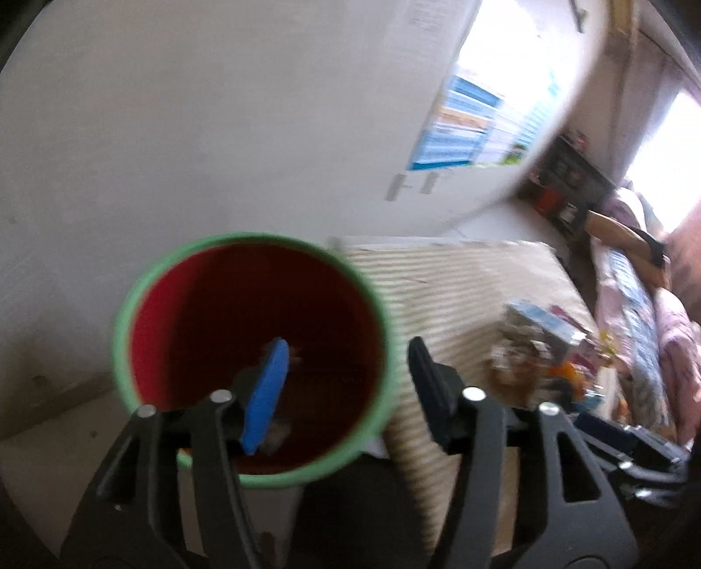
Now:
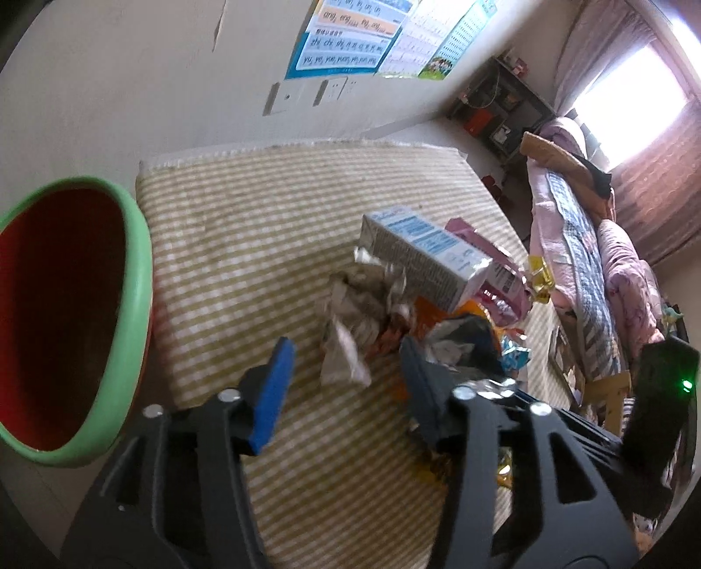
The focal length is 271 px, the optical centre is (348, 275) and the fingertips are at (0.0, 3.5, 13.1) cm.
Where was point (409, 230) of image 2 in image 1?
[533, 314]
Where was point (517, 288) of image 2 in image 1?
[593, 355]
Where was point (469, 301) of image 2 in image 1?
[567, 362]
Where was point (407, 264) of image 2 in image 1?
[536, 337]
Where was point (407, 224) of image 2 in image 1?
[531, 310]
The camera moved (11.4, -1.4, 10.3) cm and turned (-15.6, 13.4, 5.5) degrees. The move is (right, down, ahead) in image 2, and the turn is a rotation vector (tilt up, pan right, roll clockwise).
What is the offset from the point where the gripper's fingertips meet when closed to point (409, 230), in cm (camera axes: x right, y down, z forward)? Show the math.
Match in image 1: (533, 314)
Lens distortion: too large to triangulate
Depth ~ 22.1 cm
Right of the camera ~ 5.2 cm
Down from the camera ~ -3.8 cm
Offset = (right, down, depth) - fingertips = (5.2, -3.8, 22.1) - (0.0, 3.5, 13.1) = (5.2, -7.3, 9.0) cm
If I closed now, would that point be between the fingertips? no
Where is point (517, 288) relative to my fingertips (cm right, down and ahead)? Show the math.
Match in image 1: (593, 355)
Lens distortion: too large to triangulate
Depth ~ 25.2 cm
Right of the camera ~ 18.4 cm
Down from the camera ~ 1.4 cm
Offset = (right, down, depth) - fingertips = (18.4, 1.4, 25.2) - (0.0, 3.5, 13.1) = (18.4, -2.1, 12.1) cm
If I closed now, would that point be between the fingertips? no
